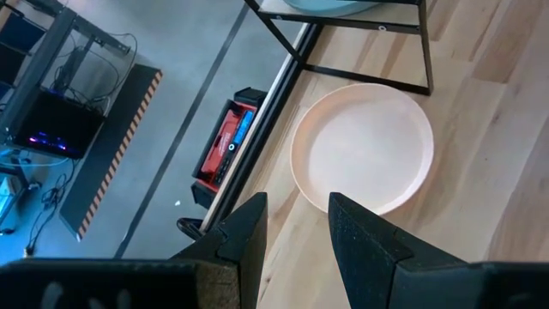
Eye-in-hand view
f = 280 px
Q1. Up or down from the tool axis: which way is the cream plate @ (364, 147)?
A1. down

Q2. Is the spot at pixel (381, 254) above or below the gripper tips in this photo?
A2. below

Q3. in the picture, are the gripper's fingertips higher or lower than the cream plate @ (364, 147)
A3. lower

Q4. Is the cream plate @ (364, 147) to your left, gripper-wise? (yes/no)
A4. no

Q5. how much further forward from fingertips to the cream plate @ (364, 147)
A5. 10.4in

